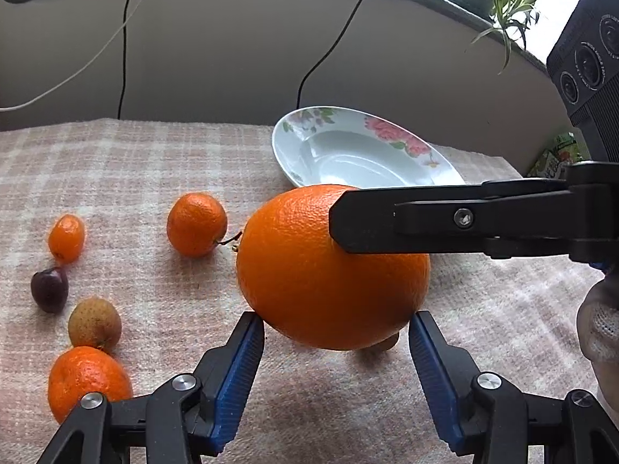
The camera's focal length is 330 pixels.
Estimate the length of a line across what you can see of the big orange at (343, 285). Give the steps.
Real size ≈ 6.6 cm
Endpoints: (256, 211), (396, 331)
Size in the image = √((396 - 256)² + (331 - 211)²) = 184 px
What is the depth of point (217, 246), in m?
0.198
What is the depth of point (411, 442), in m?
0.145
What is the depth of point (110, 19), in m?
0.257
